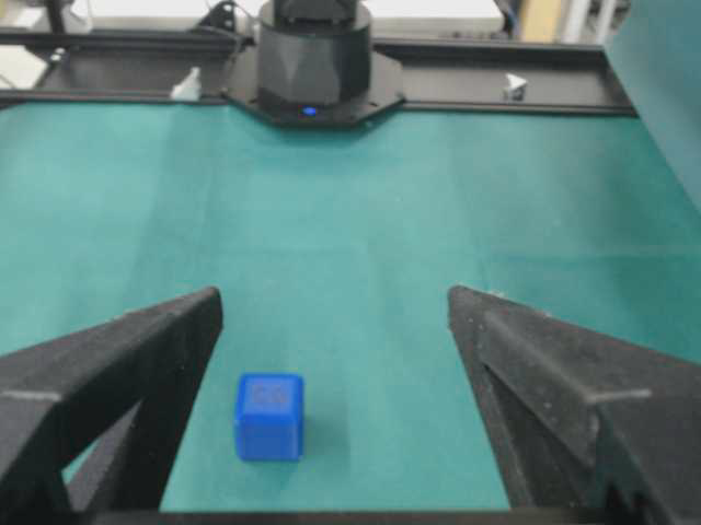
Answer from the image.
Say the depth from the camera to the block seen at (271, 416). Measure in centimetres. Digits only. 40.1
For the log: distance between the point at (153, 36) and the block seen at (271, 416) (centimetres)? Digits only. 56.5
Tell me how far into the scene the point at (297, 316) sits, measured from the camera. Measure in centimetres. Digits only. 51.7
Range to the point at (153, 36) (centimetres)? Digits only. 80.9
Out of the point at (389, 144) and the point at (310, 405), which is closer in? point at (310, 405)
